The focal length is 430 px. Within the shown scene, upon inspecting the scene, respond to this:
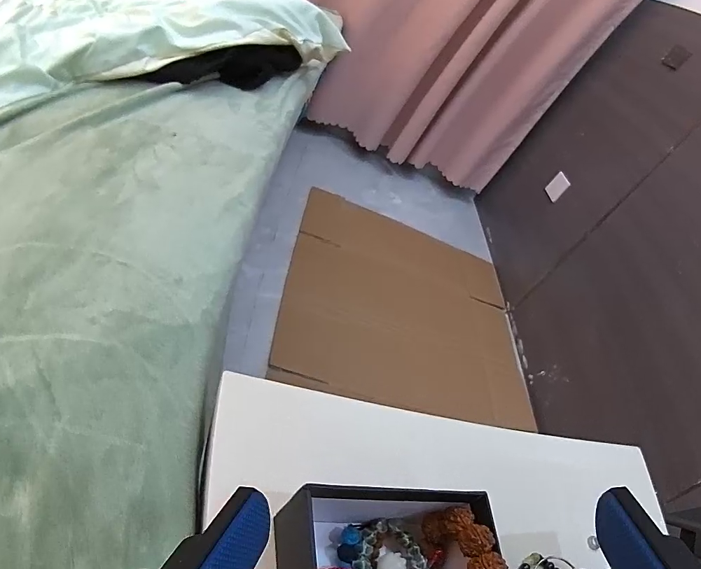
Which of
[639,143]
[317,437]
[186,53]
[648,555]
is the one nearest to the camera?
[648,555]

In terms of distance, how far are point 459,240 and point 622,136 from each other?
26.25 inches

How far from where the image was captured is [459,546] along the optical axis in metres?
0.19

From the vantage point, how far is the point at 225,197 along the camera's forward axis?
39.2cm

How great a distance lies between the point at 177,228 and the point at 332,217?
3.060 feet

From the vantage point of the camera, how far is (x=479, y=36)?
1.22 meters

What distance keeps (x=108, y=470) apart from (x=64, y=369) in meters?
0.07

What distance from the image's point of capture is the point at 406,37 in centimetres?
128.6

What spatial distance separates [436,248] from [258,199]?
101.1cm

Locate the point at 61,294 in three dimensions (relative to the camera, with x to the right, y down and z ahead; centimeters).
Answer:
(-19.5, -0.5, 24.4)

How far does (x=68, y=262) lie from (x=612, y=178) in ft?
4.06

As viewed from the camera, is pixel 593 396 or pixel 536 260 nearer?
pixel 593 396

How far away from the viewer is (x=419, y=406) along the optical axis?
2.920 feet

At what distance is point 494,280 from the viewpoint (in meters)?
1.40

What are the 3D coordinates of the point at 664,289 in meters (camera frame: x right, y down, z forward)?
(0.676, -0.019, 0.766)

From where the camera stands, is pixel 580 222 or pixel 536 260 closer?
pixel 580 222

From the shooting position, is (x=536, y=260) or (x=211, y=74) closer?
(x=211, y=74)

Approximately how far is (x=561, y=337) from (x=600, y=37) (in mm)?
1133

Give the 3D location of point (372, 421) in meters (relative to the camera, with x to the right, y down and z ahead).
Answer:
(0.013, 0.091, 0.278)

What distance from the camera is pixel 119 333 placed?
0.801 feet

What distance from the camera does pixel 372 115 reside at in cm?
148.6

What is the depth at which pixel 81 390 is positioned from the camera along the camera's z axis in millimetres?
208

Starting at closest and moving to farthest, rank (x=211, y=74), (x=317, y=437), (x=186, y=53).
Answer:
1. (x=317, y=437)
2. (x=186, y=53)
3. (x=211, y=74)
